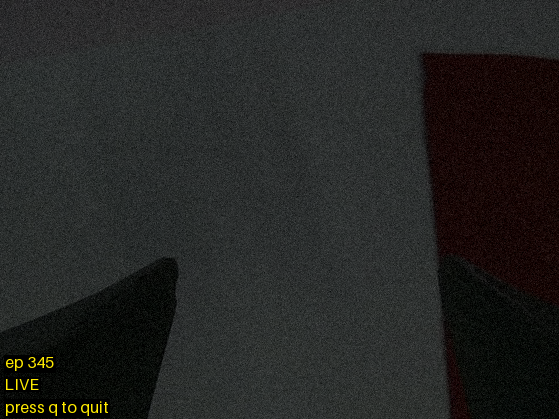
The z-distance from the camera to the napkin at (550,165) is 37.2 cm.
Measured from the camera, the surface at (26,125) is 35.3 cm away.
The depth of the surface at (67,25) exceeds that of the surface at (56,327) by 24.1 cm.
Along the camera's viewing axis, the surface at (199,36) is 37.1 cm out.
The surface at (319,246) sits 35.5 cm from the camera.
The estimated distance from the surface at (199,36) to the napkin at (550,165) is 31.8 cm.
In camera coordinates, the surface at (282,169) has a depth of 36.1 cm.
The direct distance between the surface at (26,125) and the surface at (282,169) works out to 19.7 cm.
